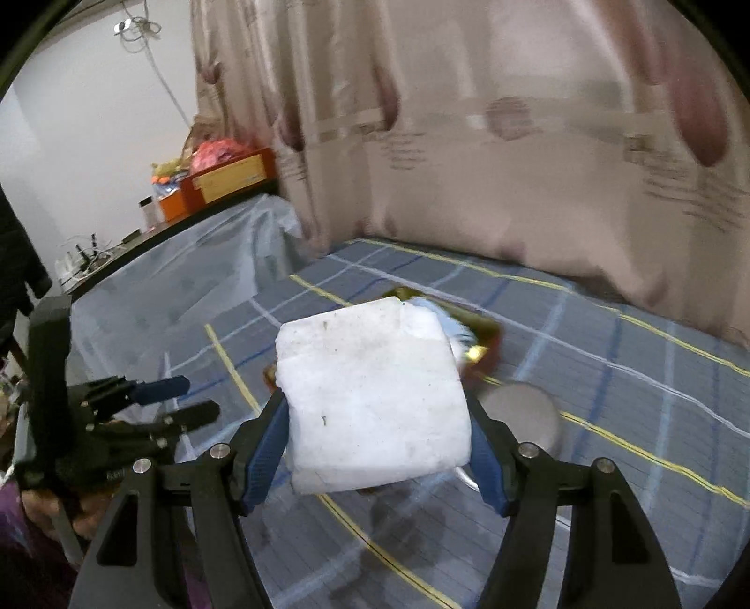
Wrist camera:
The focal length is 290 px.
Estimate the distance between the camera and the white gauze cloth. Report lengths in m. Roughly is fine. 0.10 metres
Grasp planning: width of the white gauze cloth (m)? Roughly is fine. 0.06 metres
